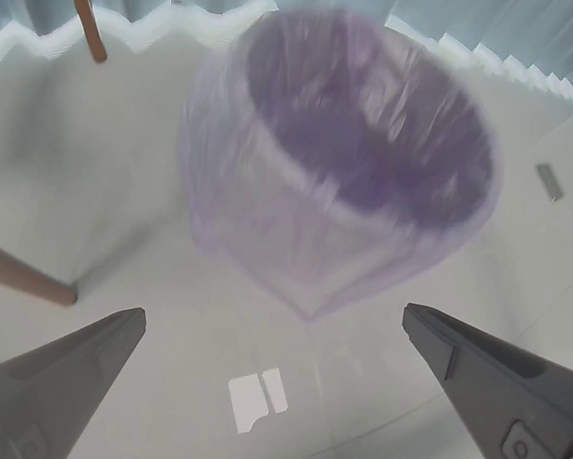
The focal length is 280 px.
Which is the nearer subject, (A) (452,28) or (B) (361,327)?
(B) (361,327)

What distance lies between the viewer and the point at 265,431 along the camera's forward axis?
1.095 feet

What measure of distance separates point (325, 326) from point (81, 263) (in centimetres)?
35.5

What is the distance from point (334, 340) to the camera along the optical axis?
0.391 m

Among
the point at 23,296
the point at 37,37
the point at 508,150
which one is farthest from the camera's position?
the point at 508,150

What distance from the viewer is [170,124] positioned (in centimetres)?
43.8

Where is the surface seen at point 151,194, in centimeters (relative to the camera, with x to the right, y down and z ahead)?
(-20.5, -4.8, 39.4)

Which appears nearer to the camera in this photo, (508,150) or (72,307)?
(72,307)

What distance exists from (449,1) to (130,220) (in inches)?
36.78

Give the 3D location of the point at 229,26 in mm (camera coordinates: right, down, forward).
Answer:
(-136, -493, 556)

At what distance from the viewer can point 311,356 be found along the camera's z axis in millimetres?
377

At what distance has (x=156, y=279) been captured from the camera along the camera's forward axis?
362 mm

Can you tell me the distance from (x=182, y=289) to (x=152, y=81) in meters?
0.398

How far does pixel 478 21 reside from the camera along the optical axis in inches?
23.87

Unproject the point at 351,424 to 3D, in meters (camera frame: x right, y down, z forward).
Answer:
(0.092, 0.276, 0.357)

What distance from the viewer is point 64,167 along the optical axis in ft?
1.218

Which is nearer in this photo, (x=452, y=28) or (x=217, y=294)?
(x=217, y=294)

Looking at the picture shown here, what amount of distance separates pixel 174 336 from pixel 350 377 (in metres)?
0.246

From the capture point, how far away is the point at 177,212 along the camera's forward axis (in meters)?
0.394

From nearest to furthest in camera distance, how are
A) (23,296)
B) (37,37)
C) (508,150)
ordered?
(23,296)
(37,37)
(508,150)

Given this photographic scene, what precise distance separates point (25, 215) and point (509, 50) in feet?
4.723

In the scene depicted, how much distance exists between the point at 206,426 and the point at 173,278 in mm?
201

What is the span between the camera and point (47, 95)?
396 millimetres
